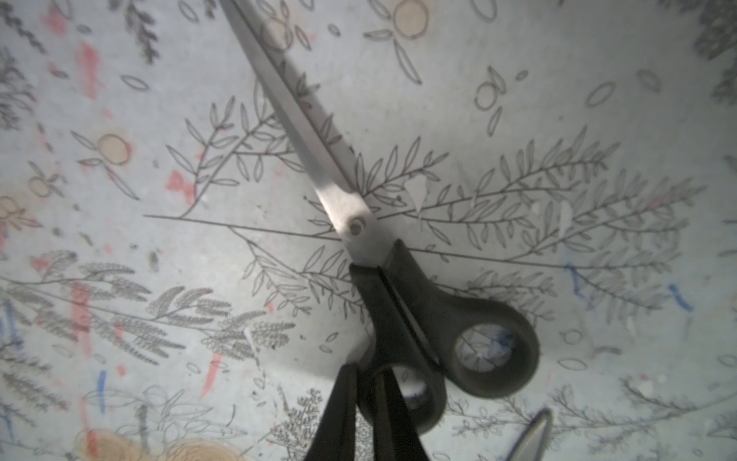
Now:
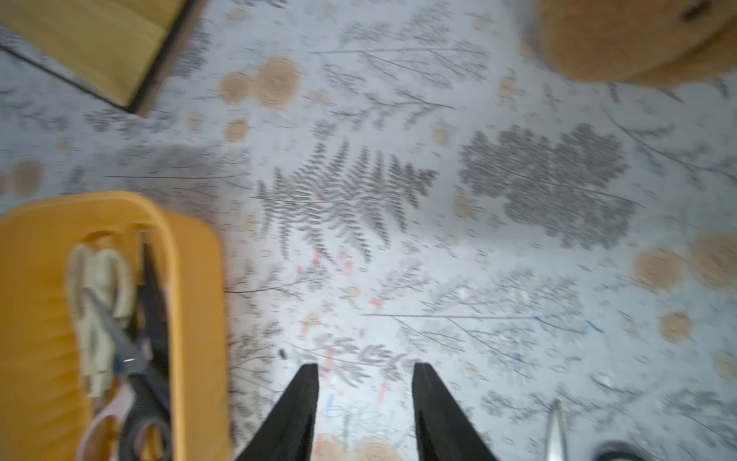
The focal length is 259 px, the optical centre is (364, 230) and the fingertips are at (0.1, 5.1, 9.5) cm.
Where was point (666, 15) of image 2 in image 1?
out of view
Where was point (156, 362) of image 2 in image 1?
out of view
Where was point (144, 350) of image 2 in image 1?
out of view
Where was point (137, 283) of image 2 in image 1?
out of view
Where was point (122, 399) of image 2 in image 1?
out of view
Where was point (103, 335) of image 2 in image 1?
out of view
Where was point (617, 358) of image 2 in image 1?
[687, 356]
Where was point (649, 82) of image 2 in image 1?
out of view
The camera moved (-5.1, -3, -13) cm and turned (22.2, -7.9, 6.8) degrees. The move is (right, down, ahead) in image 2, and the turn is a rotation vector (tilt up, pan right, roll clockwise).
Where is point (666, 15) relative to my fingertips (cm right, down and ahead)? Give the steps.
Same point in image 1: out of view, so can't triangulate
Estimated depth ~ 13.6 cm
Right of the camera ~ 15.9 cm
Down from the camera ~ -10.6 cm
Offset = (right, down, depth) - fingertips = (15.9, -10.6, 13.6) - (0.1, 5.1, 9.5) = (15.8, -15.7, 4.1) cm
Is that point where the fingertips would close? no
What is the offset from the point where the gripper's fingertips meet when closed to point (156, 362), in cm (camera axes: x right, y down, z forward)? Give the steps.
Same point in image 1: out of view, so can't triangulate
Estimated depth ~ 20.3 cm
Right of the camera ~ -16.4 cm
Down from the camera ~ 9.7 cm
Offset = (right, down, depth) - fingertips = (-16.4, 9.7, 20.3) - (0.1, 5.1, 9.5) = (-16.5, 4.6, 10.8) cm
Is that point where the fingertips would close? no
